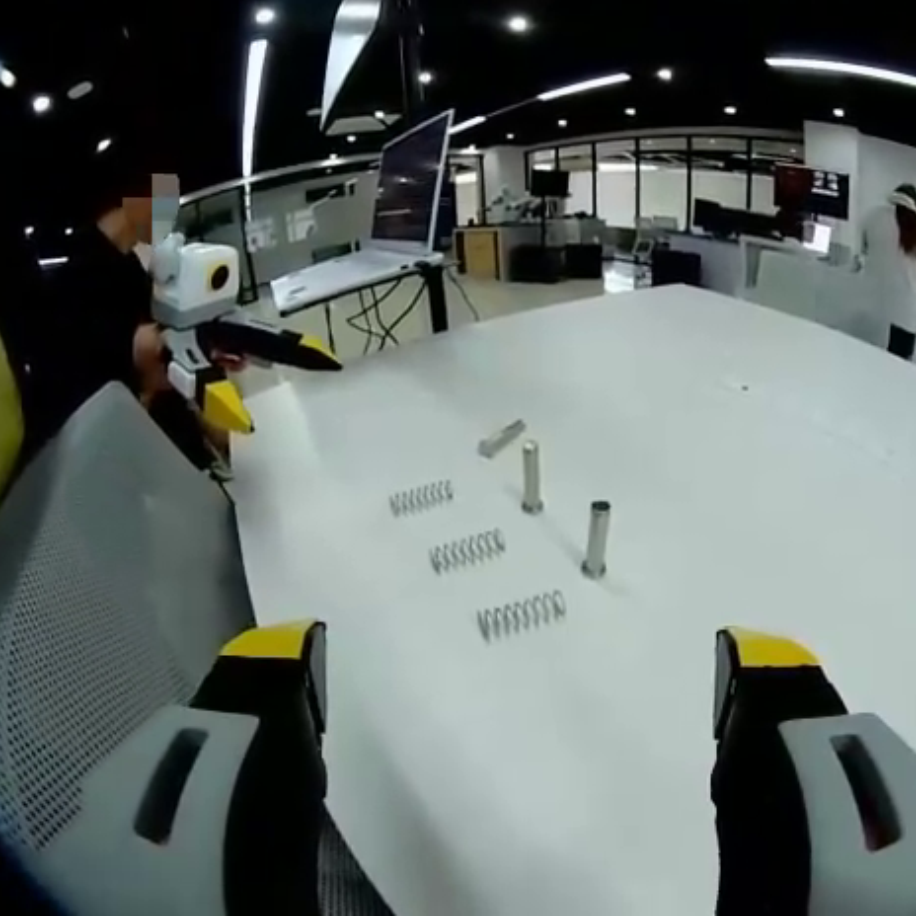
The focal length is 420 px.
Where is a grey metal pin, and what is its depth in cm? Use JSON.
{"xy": [599, 530], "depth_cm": 24.2}
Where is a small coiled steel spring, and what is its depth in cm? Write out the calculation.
Pixel: (427, 496)
Edges: (392, 507), (452, 489)
Span in pixels = sqrt((452 - 392)**2 + (507 - 489)**2) = 63 px
Actual span ~ 5.3 cm
Depth = focal length * actual span / span in pixels = 420 * 5.3 / 63 = 35.3 cm
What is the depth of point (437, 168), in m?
0.515
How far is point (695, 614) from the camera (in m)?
0.228
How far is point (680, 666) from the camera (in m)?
0.200
